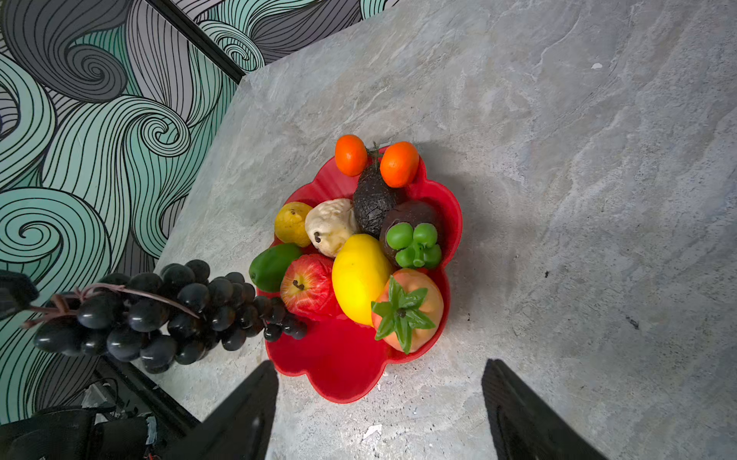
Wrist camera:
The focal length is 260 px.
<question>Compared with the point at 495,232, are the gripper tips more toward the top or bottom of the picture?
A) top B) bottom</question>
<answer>B)</answer>
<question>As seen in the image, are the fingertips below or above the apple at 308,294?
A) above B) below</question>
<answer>B)</answer>
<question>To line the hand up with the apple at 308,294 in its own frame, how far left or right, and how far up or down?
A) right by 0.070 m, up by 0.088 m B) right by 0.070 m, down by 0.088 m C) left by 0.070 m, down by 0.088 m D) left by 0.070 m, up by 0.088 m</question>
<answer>C)</answer>
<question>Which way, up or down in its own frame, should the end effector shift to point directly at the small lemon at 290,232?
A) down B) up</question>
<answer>A)</answer>
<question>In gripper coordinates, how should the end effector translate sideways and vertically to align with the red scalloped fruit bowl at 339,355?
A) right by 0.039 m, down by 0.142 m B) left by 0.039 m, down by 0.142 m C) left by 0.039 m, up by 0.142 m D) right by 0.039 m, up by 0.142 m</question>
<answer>B)</answer>
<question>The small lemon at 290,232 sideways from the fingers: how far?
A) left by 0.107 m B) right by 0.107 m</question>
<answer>A)</answer>
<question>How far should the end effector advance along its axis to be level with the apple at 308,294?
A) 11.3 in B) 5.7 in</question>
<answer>B)</answer>
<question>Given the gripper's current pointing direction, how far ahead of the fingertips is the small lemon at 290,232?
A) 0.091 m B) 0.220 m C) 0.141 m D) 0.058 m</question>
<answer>B)</answer>
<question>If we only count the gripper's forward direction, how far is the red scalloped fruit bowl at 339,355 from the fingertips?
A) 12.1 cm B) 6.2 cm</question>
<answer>A)</answer>
